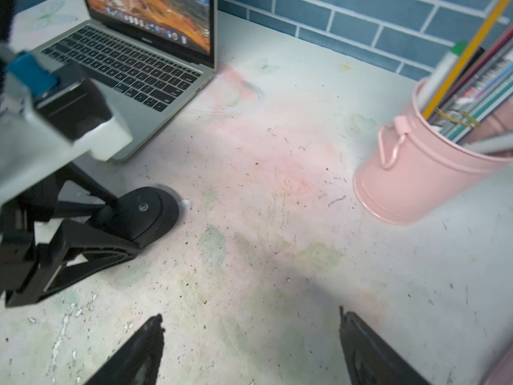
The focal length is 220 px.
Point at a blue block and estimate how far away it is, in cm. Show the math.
Location: (31, 75)
Opposite edges: (23, 83), (41, 65)
Apparent size = √((41 − 23)² + (83 − 65)²) = 25 px
Real size ≈ 1.3 cm
Distance = focal length × real size ÷ apparent size = 220 × 1.3 ÷ 25 = 11.4 cm
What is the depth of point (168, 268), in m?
0.229
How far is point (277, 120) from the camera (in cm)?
33.4
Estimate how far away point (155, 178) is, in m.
0.279
